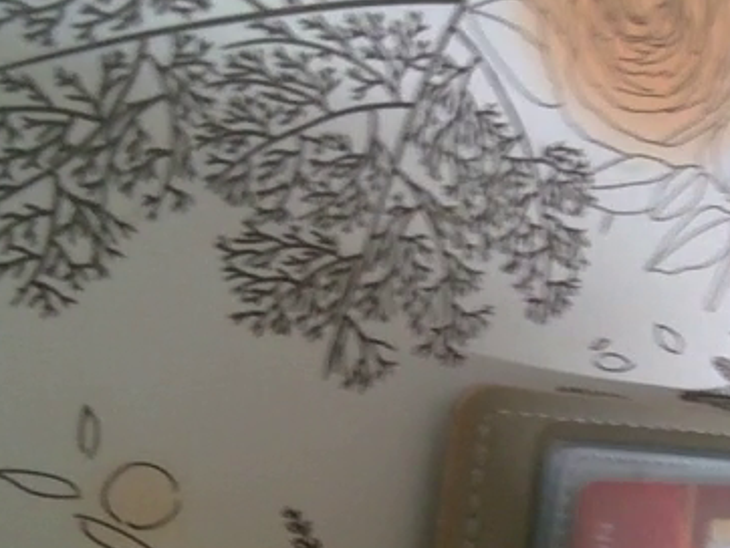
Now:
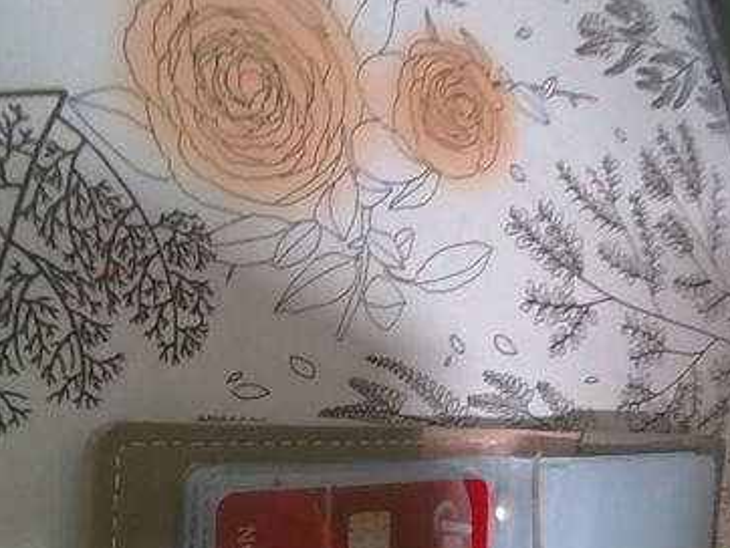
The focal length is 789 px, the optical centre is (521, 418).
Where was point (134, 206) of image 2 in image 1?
[520, 136]
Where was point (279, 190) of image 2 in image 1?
[666, 127]
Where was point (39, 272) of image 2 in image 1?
[420, 207]
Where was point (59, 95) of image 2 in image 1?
[459, 3]
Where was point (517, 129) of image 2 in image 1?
out of view
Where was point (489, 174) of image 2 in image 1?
out of view
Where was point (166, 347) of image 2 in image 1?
[536, 303]
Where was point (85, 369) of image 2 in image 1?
[453, 322]
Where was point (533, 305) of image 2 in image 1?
out of view
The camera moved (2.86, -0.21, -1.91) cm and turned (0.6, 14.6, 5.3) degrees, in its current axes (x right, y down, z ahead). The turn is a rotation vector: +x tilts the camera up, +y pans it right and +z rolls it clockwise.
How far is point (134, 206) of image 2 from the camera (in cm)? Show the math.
Same point in image 1: (520, 136)
Lens distortion: small
Corrected for the turn = (520, 136) rotated by (-0.6, -14.6, -5.3) degrees = (288, 146)
Shift in x = 288 - 134 = 154 px
Pixels from centre = 288 - 521 = -233 px
Depth = (focal length · move right - pixels from centre · move ahead) / shift = (789 · 2.86 - (-233) · (-1.91)) / 154 = (2256.54 - 445.03) / 154 = 1811.51 / 154 = 11.8 cm
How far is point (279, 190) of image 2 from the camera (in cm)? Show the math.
Same point in image 1: (666, 127)
Lens distortion: small
Corrected for the turn = (666, 127) rotated by (-0.6, -14.6, -5.3) degrees = (437, 136)
Shift in x = 437 - 279 = 158 px
Pixels from centre = 437 - 521 = -84 px
Depth = (focal length · move right - pixels from centre · move ahead) / shift = (789 · 2.86 - (-84) · (-1.91)) / 158 = (2256.54 - 160.44) / 158 = 2096.1 / 158 = 13.3 cm
